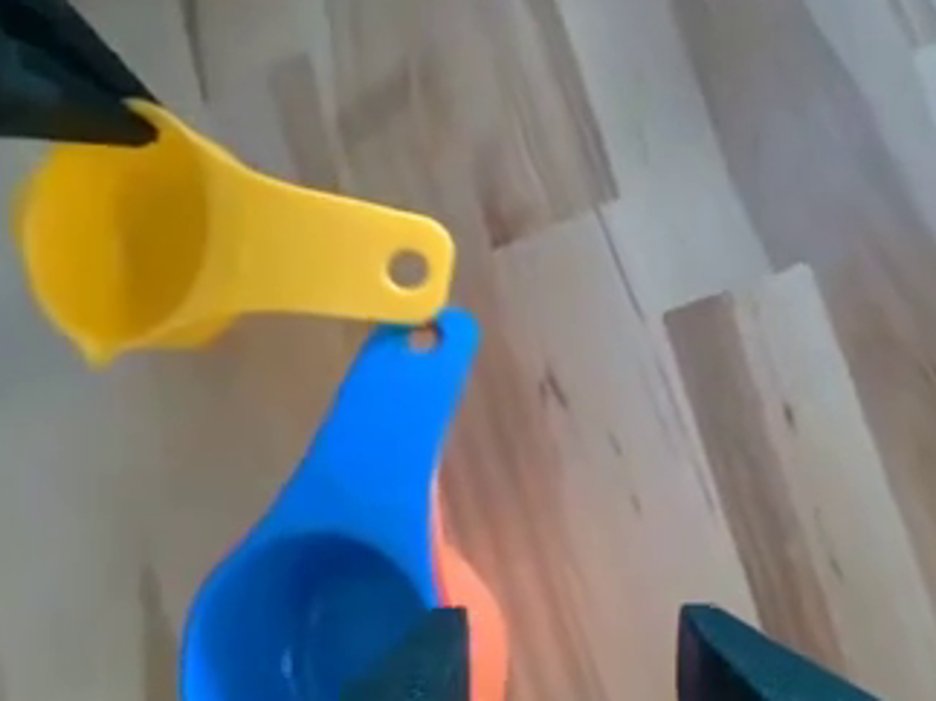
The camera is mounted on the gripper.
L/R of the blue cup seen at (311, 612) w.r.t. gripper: Left
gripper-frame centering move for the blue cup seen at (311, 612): Left 0.06 m / down 0.07 m
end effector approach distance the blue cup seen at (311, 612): 0.13 m
